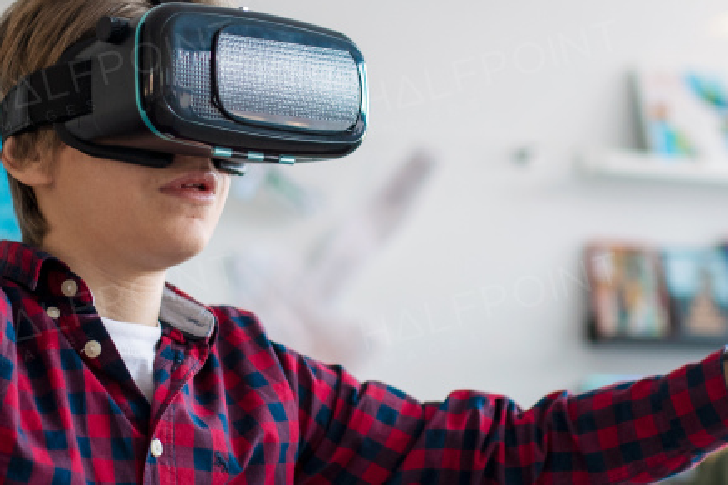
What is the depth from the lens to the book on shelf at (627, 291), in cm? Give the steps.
Edges: (627, 243), (627, 339)
Physical span across the view ≈ 24.8 cm
Apparent span = 339 - 243 = 96 px
Focal length ≈ 1580 px
Distance from the camera = focal length * physical span / apparent span = 1580 * 24.8 / 96 = 408.2 cm
